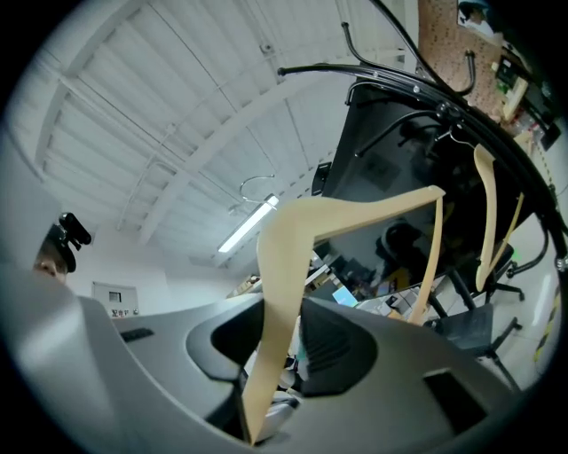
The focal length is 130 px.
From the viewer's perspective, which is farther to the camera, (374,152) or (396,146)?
(374,152)

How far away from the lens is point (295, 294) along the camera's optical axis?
96 mm

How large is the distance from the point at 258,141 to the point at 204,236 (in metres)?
1.766

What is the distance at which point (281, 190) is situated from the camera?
2486 millimetres

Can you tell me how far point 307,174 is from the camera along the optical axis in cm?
254.6

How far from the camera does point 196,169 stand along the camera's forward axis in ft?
4.018

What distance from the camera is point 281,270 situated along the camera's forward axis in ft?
0.332

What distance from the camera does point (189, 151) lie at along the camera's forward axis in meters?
1.147

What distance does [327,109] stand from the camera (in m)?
1.630

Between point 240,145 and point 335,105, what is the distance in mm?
1654

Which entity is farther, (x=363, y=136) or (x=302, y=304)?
(x=363, y=136)

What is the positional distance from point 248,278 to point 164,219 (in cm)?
160.0

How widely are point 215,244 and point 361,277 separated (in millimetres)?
2506

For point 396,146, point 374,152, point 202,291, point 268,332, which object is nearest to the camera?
point 268,332

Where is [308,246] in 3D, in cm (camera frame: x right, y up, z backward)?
(2.0, -1.9, -10.7)

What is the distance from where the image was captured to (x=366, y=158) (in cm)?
45.2

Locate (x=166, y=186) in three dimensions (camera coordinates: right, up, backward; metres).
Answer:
(-1.342, 0.431, -1.225)

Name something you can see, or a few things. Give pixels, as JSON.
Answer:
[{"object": "black coat rack", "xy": [418, 84]}, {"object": "pale wooden clothes hanger", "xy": [355, 218]}]
